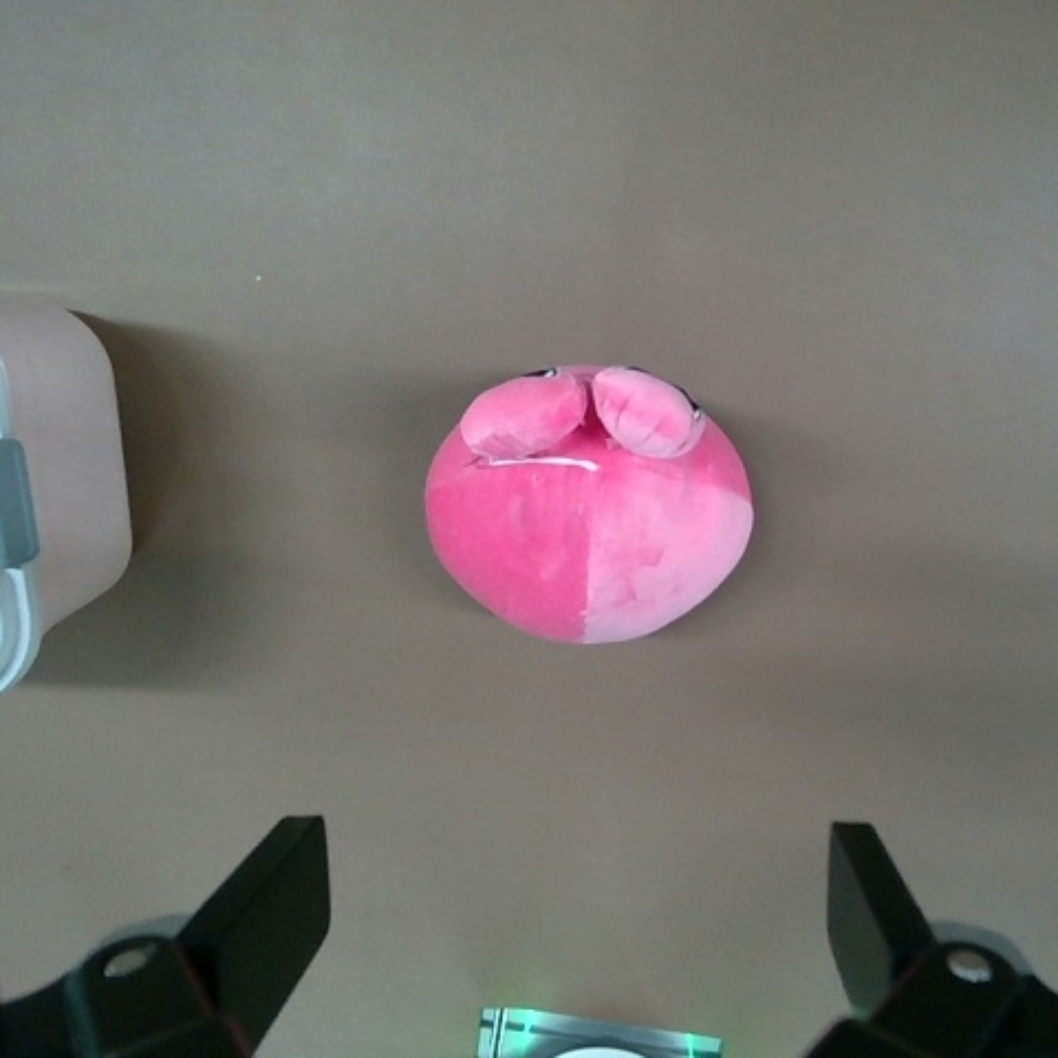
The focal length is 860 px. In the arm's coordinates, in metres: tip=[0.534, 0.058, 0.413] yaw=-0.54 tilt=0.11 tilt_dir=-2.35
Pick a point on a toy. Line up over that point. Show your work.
Toy: pixel (587, 501)
Spot straight below the gripper: (632, 526)
Gap right in the image ≈ -0.023 m
Gap up in the image ≈ 0.014 m
Image right, in the arm's axes = (cos(yaw), sin(yaw)) = (cos(-0.54), sin(-0.54)) = (0.858, -0.514)
Image up, in the arm's axes = (-sin(yaw), cos(yaw)) = (0.514, 0.858)
Move = gap right * image right + gap up * image up = -0.023 * (0.858, -0.514) + 0.014 * (0.514, 0.858) = (-0.013, 0.024) m
New position = tip + move = (0.534, 0.058) + (-0.013, 0.024) = (0.521, 0.082) m
Length of the move = sqrt((-0.013)^2 + 0.024^2) = 0.027 m
Already lined up (within 0.02 m)? 0.027 >= 0.02, so no
